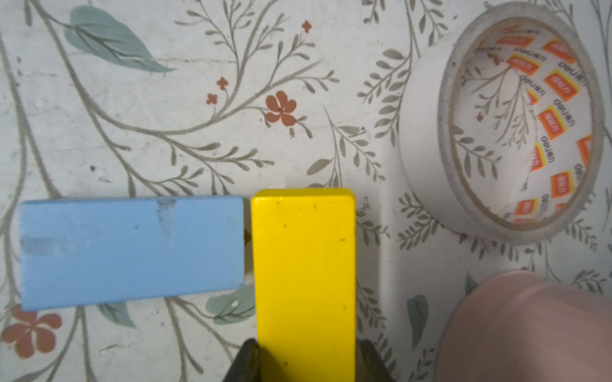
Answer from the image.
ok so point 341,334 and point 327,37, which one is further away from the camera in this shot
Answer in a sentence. Given point 341,334 and point 327,37, the farther one from the lens is point 327,37.
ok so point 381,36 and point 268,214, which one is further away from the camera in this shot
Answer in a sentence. Given point 381,36 and point 268,214, the farther one from the lens is point 381,36.
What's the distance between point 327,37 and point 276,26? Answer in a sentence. The segment joining point 327,37 and point 276,26 has a length of 2.1 cm.
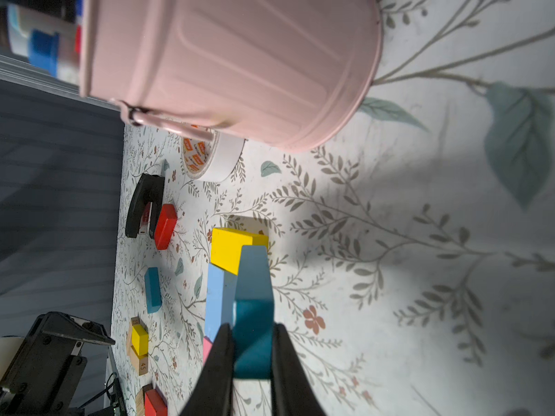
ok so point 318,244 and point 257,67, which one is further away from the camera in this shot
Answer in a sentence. Given point 318,244 and point 257,67, the farther one from the lens is point 318,244.
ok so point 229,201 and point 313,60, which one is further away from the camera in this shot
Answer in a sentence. Given point 229,201 and point 313,60, the farther one from the lens is point 229,201.
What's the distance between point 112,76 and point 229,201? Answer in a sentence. The segment joining point 112,76 and point 229,201 has a length of 14.9 cm.
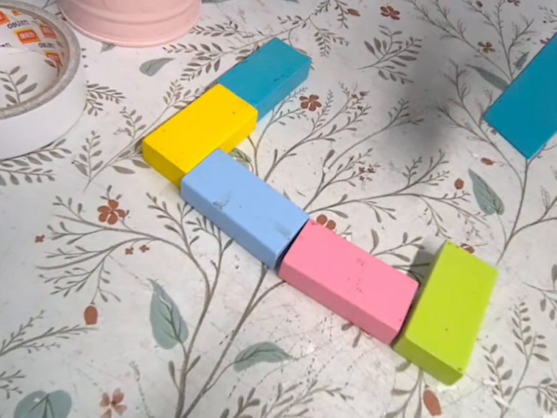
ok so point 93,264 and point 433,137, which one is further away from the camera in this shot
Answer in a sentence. Given point 93,264 and point 433,137, the farther one from the lens is point 433,137.
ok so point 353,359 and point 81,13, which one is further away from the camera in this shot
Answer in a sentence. Given point 353,359 and point 81,13, the farther one from the lens is point 81,13.
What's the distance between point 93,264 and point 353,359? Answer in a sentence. The segment joining point 93,264 and point 353,359 has a length of 12.5 cm.
